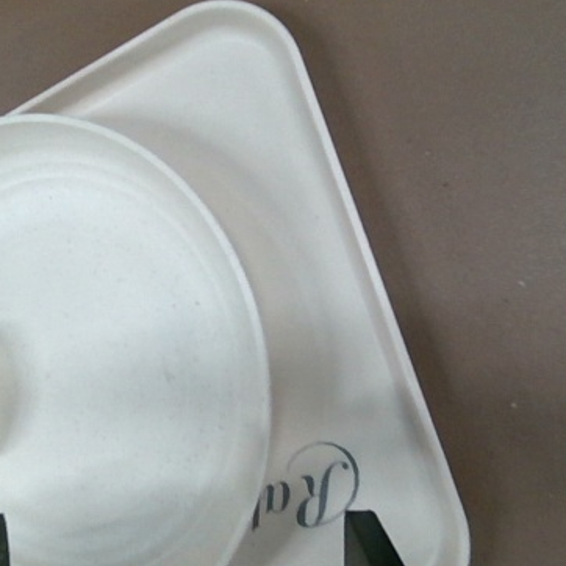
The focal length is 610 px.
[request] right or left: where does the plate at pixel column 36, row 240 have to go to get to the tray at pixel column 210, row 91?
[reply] right
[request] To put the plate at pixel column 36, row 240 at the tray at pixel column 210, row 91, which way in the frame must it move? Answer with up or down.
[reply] up
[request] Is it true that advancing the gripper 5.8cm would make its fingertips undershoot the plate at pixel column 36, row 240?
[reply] yes
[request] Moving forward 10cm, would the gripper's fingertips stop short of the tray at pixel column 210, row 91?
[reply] no
